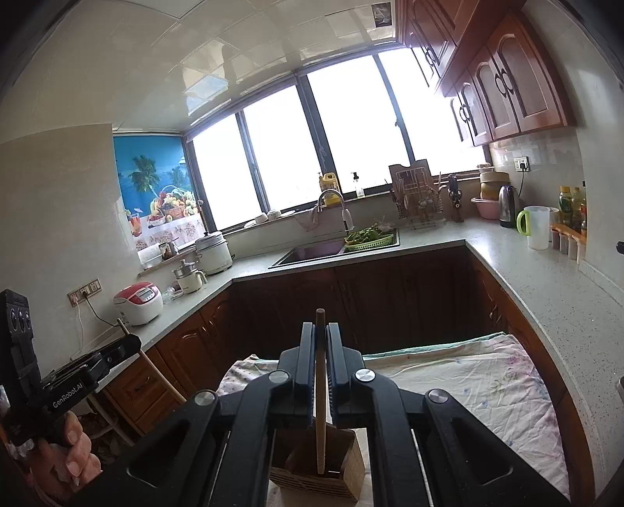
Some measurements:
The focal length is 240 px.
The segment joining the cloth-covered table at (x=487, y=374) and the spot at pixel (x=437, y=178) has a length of 1.325 meters.
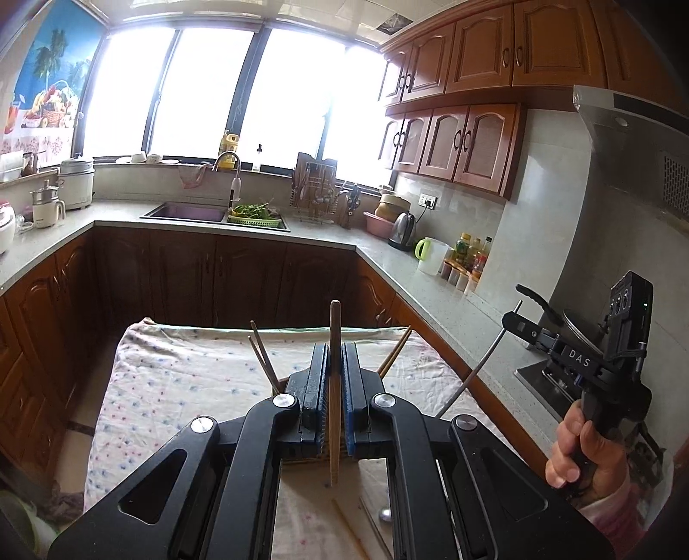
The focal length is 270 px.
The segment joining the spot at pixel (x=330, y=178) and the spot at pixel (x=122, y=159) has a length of 1.528 meters.
